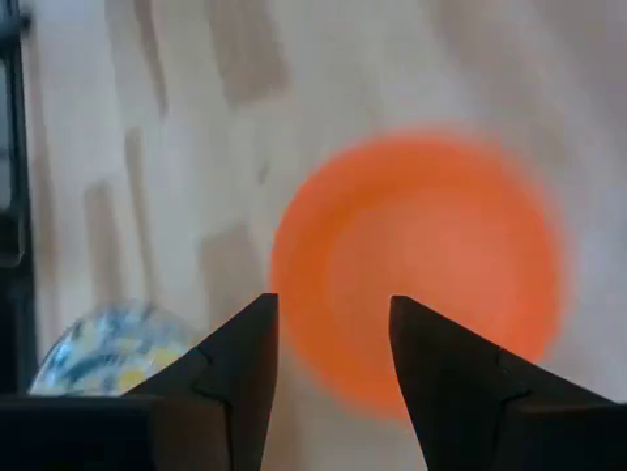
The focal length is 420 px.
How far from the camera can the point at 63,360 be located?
209 millimetres

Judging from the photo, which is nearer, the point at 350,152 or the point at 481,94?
the point at 350,152

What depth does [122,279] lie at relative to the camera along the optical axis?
281mm

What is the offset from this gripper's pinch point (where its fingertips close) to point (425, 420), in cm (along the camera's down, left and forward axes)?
(1.7, -1.7, -2.5)

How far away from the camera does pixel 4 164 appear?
336 millimetres

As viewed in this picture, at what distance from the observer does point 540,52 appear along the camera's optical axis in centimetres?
22.3

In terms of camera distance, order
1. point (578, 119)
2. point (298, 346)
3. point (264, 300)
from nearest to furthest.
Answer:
point (264, 300), point (298, 346), point (578, 119)

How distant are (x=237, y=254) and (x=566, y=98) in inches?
7.58

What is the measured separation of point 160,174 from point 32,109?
0.545ft

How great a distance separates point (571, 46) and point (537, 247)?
119 mm

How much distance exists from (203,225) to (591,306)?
8.31 inches

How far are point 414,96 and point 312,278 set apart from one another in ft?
0.384

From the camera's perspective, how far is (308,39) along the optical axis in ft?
0.897

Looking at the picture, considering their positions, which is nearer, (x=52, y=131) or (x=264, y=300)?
(x=264, y=300)

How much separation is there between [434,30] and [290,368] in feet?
0.676

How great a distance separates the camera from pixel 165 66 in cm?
31.2

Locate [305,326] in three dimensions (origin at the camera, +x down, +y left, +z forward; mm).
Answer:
(44, 4, 203)

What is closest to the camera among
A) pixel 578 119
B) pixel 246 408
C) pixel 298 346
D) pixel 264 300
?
pixel 246 408

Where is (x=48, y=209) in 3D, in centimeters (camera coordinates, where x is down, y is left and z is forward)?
(-2.0, 20.7, 32.0)

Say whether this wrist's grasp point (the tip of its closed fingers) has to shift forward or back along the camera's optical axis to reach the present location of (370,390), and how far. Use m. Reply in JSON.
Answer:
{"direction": "forward", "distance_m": 0.069}

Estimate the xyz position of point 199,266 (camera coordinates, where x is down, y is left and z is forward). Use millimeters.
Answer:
(19, 72, 262)

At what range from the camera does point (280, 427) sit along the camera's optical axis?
8.77 inches

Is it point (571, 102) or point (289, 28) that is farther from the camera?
point (289, 28)

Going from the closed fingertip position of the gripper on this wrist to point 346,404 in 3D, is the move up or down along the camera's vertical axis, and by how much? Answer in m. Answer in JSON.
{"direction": "down", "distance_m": 0.066}

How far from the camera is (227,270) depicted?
0.836 feet

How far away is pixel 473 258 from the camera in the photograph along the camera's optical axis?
0.681 ft

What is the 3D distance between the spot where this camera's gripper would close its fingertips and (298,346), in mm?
85
